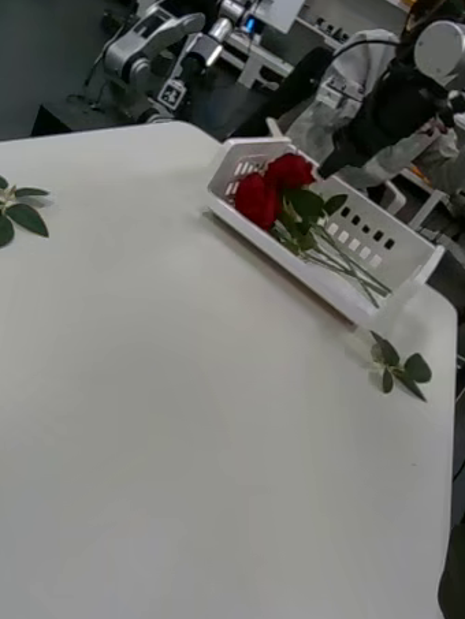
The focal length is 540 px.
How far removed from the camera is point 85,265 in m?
0.603

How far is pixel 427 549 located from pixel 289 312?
1.104 feet

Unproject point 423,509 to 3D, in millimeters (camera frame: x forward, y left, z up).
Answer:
(579, -198, -208)

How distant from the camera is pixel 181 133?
1119 mm

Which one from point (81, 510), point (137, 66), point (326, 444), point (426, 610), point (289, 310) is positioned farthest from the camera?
point (137, 66)

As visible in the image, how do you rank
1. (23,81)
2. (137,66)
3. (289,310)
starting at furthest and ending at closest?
1. (23,81)
2. (137,66)
3. (289,310)

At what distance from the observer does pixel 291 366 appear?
0.657 metres

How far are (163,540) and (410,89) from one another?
0.631 metres

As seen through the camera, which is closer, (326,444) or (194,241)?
(326,444)

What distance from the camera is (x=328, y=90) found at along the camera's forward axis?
0.806 metres

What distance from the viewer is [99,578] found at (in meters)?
0.357

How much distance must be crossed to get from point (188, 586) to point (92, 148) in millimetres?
682

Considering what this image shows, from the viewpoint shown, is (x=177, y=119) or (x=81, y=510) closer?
(x=81, y=510)

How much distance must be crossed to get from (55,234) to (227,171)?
34.4cm

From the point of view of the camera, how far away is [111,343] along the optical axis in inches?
20.82

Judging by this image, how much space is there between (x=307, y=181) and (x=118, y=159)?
1.034 feet

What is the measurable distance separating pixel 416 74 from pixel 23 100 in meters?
2.582

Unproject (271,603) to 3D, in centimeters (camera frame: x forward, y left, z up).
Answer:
(40.7, -2.8, -21.6)

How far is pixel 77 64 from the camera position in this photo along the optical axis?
357.3cm

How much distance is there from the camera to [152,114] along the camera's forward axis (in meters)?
2.344

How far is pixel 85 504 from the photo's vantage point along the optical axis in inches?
15.32

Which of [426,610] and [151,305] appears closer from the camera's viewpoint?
[426,610]

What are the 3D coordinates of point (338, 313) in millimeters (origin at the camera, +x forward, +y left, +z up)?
(832, -161, -5)
